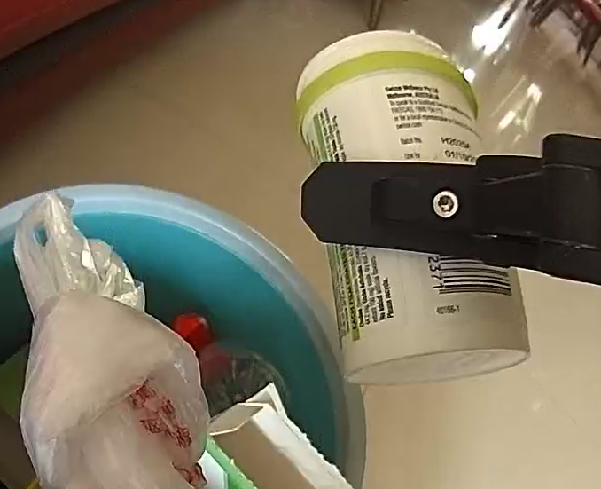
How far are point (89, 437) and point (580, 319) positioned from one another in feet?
4.982

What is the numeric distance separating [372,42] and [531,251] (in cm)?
7.0

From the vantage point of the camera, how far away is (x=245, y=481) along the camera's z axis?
0.696 ft

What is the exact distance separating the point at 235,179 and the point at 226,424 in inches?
31.02

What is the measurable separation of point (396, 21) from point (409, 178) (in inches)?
82.94

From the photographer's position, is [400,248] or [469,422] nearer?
[400,248]

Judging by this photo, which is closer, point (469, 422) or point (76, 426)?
point (76, 426)

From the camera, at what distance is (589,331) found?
136.6 centimetres

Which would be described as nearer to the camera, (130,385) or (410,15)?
(130,385)

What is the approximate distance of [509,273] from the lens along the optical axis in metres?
0.123

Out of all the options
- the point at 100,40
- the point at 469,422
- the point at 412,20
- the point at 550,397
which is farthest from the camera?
the point at 412,20

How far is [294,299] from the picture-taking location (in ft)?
1.010

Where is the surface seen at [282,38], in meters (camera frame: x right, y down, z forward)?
(-0.016, -0.559, 1.424)

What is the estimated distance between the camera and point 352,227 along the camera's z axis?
118 mm

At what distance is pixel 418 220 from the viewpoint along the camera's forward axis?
109 mm

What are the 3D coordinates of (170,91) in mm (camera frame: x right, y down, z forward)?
(-241, -313, 1057)

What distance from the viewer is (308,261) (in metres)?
0.949

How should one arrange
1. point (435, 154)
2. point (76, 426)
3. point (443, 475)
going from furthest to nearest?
point (443, 475), point (435, 154), point (76, 426)

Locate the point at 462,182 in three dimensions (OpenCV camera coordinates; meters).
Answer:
(0.032, -0.013, 0.103)

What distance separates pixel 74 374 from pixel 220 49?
4.091ft

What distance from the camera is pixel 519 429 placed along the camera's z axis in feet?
3.281

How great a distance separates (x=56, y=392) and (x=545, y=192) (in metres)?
0.104

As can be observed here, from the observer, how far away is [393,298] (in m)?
0.116
